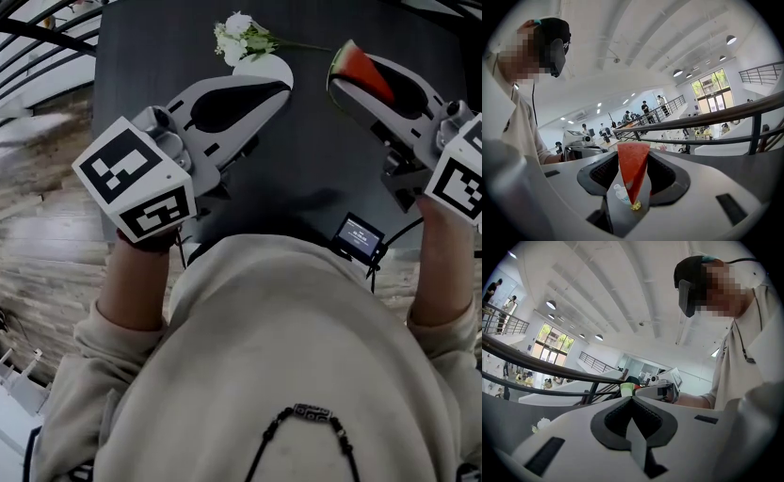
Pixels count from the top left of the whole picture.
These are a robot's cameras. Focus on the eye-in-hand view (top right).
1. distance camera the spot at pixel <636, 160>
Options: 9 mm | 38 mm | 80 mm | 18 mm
80 mm
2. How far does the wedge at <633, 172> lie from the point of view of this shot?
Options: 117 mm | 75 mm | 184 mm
75 mm
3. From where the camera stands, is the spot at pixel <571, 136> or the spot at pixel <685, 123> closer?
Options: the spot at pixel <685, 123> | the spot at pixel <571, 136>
the spot at pixel <571, 136>
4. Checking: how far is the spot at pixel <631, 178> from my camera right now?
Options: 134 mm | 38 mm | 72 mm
72 mm
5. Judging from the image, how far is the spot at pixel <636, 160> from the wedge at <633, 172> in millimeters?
14 mm
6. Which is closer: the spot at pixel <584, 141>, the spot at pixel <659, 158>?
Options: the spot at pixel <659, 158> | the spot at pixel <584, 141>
the spot at pixel <659, 158>
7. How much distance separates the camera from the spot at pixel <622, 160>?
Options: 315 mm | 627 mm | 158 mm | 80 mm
80 mm
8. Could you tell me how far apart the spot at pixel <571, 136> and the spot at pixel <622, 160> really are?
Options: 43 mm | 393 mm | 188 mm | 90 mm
188 mm
